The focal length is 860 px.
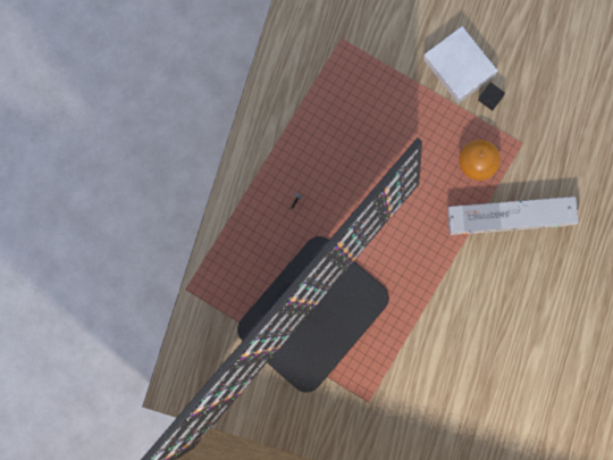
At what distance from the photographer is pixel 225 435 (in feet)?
6.868

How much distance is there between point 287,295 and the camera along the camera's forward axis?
99.6cm

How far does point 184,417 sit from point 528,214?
26.02 inches

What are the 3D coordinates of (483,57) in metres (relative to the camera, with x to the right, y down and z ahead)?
(0.293, -0.287, 1.405)

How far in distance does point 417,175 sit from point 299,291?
283 mm

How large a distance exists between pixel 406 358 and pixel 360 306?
11.5cm

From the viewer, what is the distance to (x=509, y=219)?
136.3cm

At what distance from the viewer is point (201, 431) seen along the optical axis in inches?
48.43

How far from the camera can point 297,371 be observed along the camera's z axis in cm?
140.9

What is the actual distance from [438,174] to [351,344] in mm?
318

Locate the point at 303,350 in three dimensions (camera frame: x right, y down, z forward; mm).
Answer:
(-4, 197, 1411)

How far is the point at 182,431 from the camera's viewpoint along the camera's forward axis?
3.451 feet

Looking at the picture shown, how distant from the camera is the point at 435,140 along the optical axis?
1.431 m

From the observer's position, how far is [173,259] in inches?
87.62

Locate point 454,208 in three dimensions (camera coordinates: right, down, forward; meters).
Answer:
(0.240, -0.035, 1.376)

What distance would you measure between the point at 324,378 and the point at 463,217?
1.140 ft

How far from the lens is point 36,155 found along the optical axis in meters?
2.297

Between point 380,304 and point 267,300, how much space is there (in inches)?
7.39
